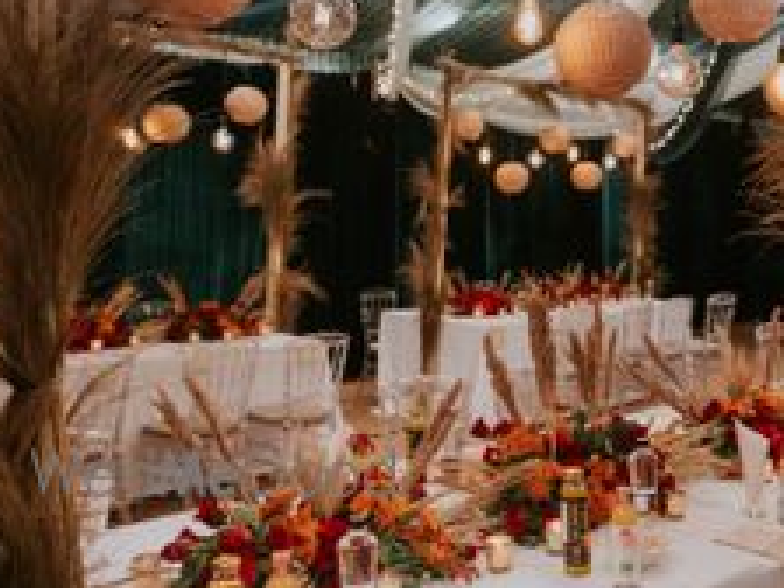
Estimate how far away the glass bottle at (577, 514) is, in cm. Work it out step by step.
Endpoints: (575, 466), (578, 577)
True span ≈ 24.6 cm
Span in pixels = √((578 - 575)² + (577 - 466)²) = 111 px
Focal length ≈ 1030 px
Depth = focal length × true span / span in pixels = 1030 × 24.6 / 111 = 228.3 cm
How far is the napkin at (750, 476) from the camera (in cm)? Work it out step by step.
Endpoints: (747, 425), (757, 519)
True span ≈ 25.1 cm
Span in pixels = √((757 - 747)² + (519 - 425)²) = 95 px
Depth = focal length × true span / span in pixels = 1030 × 25.1 / 95 = 272.1 cm
